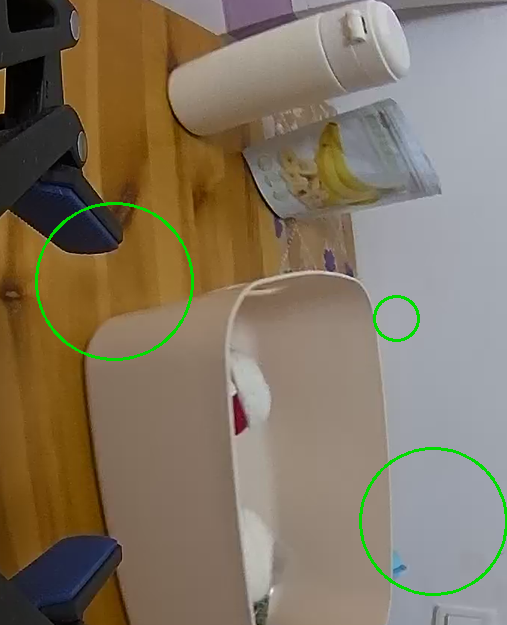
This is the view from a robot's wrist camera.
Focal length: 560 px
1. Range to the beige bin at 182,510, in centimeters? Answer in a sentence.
The depth of the beige bin at 182,510 is 26.5 cm.
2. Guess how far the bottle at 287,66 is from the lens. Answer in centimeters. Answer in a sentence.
The photo places the bottle at 287,66 at a depth of 36.0 cm.
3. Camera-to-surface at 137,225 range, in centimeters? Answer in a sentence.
The surface at 137,225 sits 37.7 cm from the camera.
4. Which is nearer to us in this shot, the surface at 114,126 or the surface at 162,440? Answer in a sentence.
Of the surface at 114,126 and the surface at 162,440, nearest the camera position is the surface at 162,440.
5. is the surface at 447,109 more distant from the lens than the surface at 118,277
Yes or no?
Yes
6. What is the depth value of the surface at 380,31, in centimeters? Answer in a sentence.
The surface at 380,31 is at a depth of 32.5 cm.
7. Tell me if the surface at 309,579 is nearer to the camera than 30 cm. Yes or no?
No
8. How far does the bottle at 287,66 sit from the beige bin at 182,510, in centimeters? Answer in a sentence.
The distance from the beige bin at 182,510 to the bottle at 287,66 is 29.2 cm.
